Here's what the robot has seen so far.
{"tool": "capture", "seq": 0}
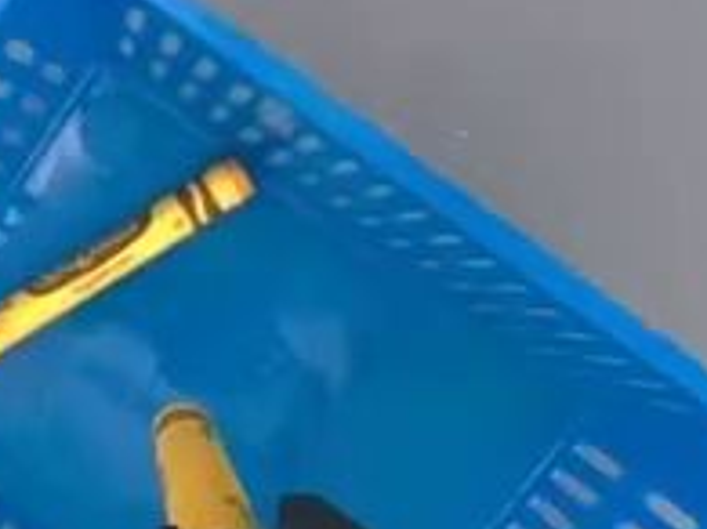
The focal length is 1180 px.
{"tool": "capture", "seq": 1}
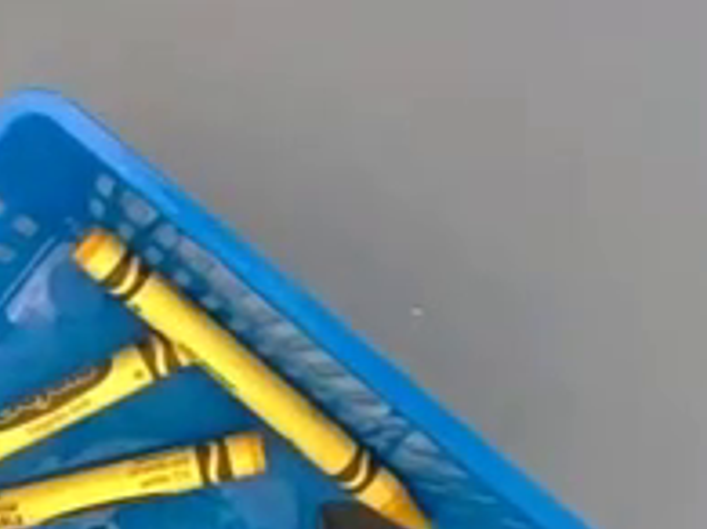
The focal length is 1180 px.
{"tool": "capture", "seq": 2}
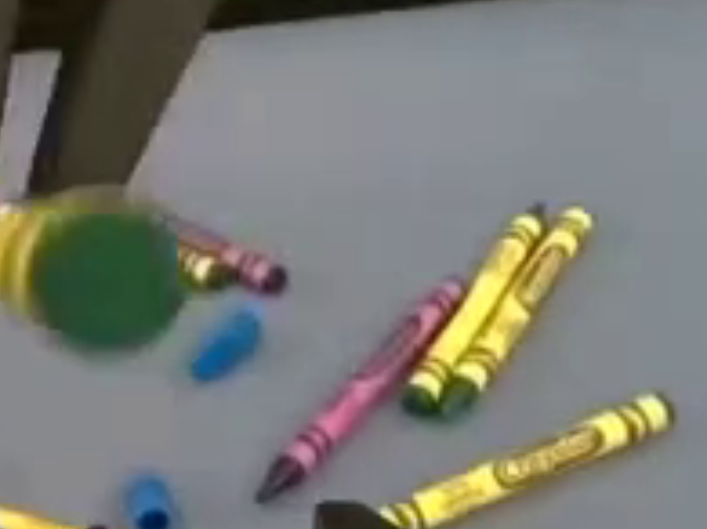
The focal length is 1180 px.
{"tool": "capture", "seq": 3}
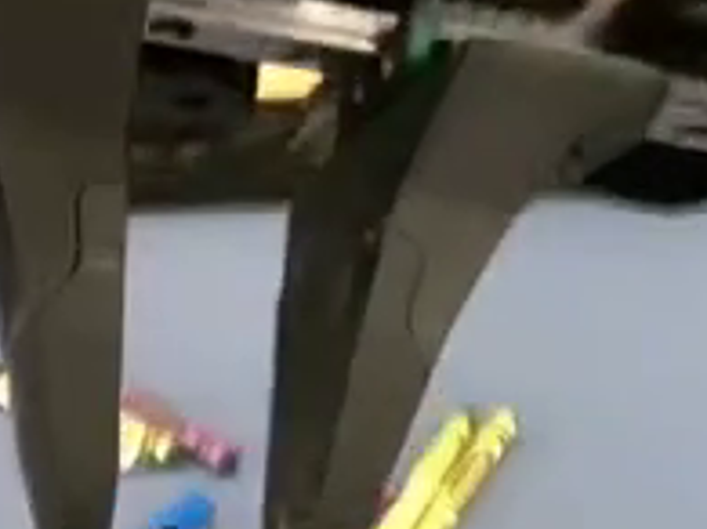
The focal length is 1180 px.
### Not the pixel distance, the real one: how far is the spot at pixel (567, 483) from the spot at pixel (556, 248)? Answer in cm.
13.2 centimetres

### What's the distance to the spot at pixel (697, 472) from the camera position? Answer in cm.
38.6 centimetres

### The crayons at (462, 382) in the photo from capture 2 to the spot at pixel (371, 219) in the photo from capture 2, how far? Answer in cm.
8.3 centimetres

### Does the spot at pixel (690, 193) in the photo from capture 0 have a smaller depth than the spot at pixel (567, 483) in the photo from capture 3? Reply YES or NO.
YES

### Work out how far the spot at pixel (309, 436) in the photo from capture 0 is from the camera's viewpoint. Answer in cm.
24.9 centimetres

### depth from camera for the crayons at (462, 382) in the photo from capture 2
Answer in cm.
31.4 centimetres

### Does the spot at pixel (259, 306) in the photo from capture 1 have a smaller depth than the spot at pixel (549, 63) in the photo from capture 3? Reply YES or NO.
NO

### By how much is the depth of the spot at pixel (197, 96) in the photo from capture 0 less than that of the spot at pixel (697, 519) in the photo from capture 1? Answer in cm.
4.4 centimetres

